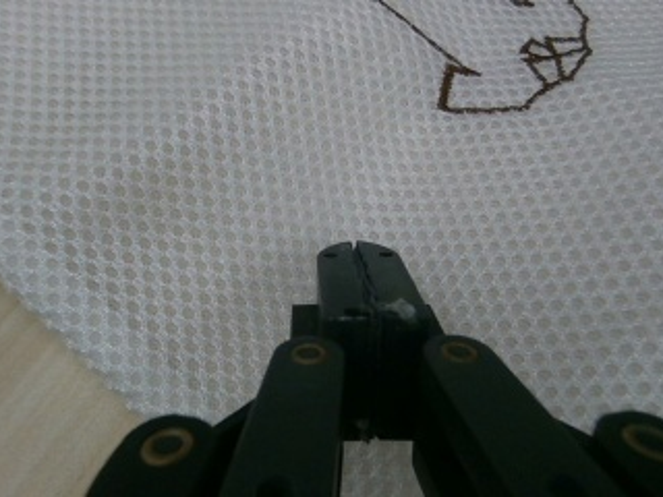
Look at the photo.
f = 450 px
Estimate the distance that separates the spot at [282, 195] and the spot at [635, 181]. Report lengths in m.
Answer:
0.110 meters.
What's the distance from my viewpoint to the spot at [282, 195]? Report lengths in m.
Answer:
0.139 meters.
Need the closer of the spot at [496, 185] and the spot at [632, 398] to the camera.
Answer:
The spot at [632, 398].
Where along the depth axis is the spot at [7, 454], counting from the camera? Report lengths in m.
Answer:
0.108 meters.
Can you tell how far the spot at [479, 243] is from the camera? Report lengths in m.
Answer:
0.139 meters.
